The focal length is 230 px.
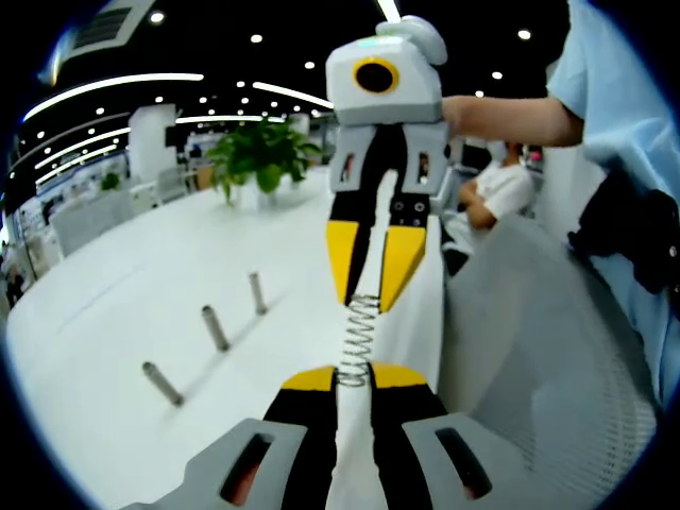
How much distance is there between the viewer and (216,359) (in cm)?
19.5

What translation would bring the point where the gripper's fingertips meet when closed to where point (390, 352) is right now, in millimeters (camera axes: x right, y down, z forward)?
(43, 39, 108)

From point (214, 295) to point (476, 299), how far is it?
35.9 cm

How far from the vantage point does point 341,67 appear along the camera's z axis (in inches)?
3.86

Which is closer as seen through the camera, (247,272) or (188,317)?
(188,317)

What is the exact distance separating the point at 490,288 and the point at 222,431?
12.46 inches

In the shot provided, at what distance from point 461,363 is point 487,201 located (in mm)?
818

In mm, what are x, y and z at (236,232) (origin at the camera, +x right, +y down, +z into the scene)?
(-267, -69, 499)

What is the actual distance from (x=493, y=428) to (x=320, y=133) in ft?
19.24

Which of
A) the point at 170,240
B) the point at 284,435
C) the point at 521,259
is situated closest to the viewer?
the point at 284,435

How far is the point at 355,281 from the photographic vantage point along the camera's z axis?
128mm

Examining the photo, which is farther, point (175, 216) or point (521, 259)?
point (175, 216)

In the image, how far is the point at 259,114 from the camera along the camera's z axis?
15.265ft

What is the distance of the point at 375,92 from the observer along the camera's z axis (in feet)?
0.36

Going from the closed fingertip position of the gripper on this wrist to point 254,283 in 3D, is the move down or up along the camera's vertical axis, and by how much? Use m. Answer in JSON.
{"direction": "up", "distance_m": 0.032}

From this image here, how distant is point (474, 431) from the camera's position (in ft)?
0.14

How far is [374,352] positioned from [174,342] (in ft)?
0.78

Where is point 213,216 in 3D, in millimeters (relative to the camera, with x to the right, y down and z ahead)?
(-422, -140, 614)

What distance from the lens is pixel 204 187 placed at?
3.10 m

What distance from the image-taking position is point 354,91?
114 millimetres

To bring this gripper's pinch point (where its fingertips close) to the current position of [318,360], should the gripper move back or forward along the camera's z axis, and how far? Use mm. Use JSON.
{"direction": "forward", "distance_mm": 96}

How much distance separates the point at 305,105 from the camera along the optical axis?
15.682ft

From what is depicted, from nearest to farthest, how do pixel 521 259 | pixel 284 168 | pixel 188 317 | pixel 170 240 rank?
pixel 521 259
pixel 188 317
pixel 170 240
pixel 284 168

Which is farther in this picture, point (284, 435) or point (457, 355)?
point (457, 355)

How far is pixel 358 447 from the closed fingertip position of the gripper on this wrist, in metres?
0.09

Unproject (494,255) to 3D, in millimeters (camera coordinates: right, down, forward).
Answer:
(192, -6, 249)

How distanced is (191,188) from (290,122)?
3460 mm
